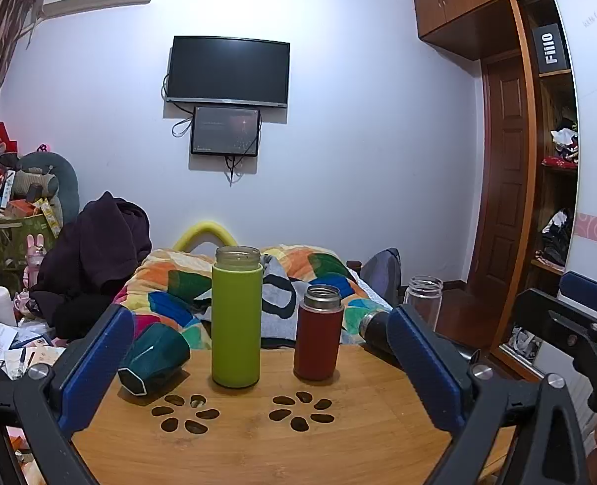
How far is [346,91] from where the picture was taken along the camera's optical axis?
1864mm

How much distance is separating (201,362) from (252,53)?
1791 mm

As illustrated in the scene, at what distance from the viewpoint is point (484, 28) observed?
1458mm

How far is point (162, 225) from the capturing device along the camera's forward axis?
1775mm

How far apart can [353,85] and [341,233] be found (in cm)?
102.2

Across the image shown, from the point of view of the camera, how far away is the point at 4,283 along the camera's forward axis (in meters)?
1.12

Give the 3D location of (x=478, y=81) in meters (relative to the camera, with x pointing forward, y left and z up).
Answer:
(2.101, -1.665, 1.369)

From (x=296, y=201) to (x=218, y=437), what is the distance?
1755 millimetres

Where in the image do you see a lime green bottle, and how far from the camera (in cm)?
(236, 318), 34.9 cm

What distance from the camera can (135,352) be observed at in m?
0.31

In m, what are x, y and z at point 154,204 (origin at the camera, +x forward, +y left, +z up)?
(1.732, 0.888, 0.227)

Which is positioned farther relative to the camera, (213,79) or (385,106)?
(385,106)

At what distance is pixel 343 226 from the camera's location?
208.0cm

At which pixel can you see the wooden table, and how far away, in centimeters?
(261,459), 24.3 centimeters

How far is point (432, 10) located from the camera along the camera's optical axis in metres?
1.65

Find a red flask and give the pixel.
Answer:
(319, 333)

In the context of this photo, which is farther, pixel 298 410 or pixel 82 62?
pixel 82 62

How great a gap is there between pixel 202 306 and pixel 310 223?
4.444 ft

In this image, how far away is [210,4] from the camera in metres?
1.49

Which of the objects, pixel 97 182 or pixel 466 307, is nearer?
pixel 97 182

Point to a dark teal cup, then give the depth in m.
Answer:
[154, 358], 0.316 m
